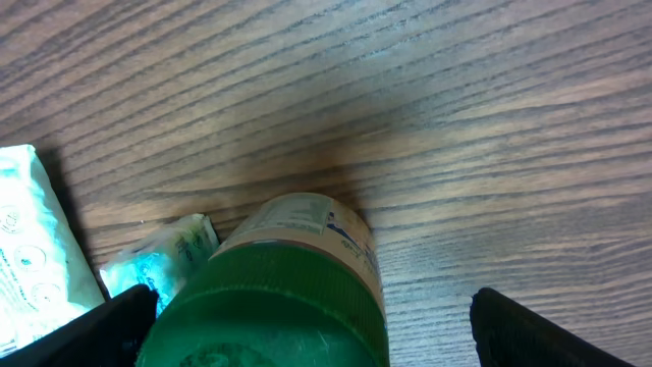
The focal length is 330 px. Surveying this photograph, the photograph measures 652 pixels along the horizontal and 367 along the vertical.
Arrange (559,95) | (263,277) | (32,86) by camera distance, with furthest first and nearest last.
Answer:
(32,86), (559,95), (263,277)

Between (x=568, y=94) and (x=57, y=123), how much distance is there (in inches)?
9.18

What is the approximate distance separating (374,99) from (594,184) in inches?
4.04

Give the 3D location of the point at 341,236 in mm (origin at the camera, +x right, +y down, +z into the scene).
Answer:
(6, 19, 114)

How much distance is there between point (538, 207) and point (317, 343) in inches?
4.99

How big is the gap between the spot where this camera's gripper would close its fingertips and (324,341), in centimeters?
2.5

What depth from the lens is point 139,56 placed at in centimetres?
14.9

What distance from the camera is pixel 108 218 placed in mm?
168

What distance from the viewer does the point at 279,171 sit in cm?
15.4

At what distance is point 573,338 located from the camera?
0.07m

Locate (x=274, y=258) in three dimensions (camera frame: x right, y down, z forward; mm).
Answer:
(-13, 20, 86)

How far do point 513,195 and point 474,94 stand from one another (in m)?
0.05

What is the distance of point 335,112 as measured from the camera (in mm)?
146

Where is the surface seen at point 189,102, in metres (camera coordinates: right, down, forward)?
(-0.061, -0.036, 0.151)

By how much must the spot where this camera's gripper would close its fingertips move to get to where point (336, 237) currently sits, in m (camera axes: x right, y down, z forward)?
(0.005, -0.016, 0.016)

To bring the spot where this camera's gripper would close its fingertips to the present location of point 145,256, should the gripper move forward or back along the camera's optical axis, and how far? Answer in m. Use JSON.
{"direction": "forward", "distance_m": 0.022}

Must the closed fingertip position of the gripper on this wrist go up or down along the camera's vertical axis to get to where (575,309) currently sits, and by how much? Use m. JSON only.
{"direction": "down", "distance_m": 0.026}

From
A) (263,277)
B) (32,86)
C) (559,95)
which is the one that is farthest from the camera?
(32,86)

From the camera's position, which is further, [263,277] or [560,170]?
[560,170]

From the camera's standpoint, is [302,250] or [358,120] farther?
[358,120]

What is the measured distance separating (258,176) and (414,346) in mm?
116

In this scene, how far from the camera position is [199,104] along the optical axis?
151 mm

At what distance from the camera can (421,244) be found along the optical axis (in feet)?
0.51

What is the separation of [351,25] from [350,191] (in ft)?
0.23

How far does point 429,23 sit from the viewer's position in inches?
5.30

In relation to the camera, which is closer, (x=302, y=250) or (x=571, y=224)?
(x=302, y=250)

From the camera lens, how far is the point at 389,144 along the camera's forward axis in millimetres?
147
